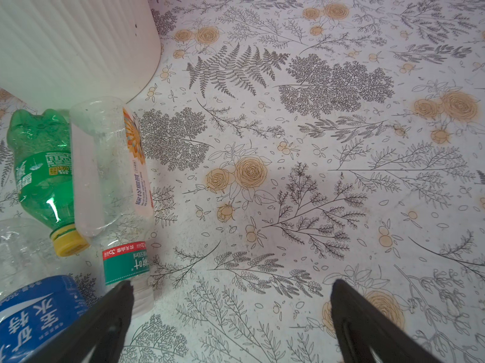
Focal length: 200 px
Input: To come at the green bottle seen at (38, 134) from its side facing the gripper, should you approach it from its left or right, in the camera's view?
[A] right
[B] left
Output: [A] right
Input: If the photo were rotated 180 degrees, which side would the green bottle seen at (38, 134) end up on, right or left?
[A] right
[B] left
Output: [A] right
